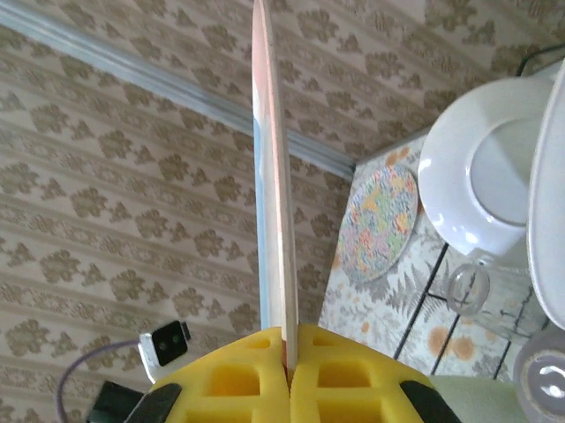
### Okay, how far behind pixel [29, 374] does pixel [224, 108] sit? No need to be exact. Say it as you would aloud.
Twenty centimetres.

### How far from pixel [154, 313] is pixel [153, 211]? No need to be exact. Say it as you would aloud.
Twenty-two centimetres.

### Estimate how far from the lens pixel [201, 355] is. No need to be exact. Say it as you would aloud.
Seventy-seven centimetres.

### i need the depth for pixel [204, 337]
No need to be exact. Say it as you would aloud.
Seventy-eight centimetres.

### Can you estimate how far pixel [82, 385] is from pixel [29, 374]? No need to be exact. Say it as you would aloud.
Ten centimetres.

